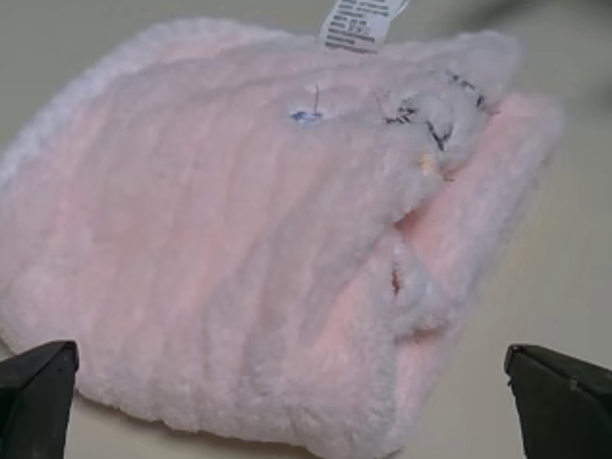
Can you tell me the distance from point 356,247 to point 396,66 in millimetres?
83

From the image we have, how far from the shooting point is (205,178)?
0.727 feet

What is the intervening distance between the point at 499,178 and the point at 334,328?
85 millimetres

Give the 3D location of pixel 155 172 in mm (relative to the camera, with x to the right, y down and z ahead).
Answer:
(-45, -17, 226)

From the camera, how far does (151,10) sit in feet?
1.251

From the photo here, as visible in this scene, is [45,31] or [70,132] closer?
[70,132]

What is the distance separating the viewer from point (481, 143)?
0.257 metres

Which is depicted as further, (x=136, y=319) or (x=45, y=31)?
(x=45, y=31)

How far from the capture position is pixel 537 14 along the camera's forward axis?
37.0 centimetres

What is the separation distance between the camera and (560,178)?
0.913 ft

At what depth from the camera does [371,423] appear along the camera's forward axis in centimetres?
18.7

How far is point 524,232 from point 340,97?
0.078 m

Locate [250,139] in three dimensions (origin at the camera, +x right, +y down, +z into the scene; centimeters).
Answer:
(-1.6, -2.5, 22.0)

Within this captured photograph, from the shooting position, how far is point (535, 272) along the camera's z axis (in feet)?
0.798

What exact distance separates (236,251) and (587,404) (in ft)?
0.407

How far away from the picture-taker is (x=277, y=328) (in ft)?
0.625

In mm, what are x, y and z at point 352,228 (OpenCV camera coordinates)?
(11, 0, 198)

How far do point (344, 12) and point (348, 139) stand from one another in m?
0.098

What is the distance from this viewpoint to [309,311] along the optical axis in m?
0.193

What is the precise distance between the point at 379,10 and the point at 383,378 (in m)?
0.151
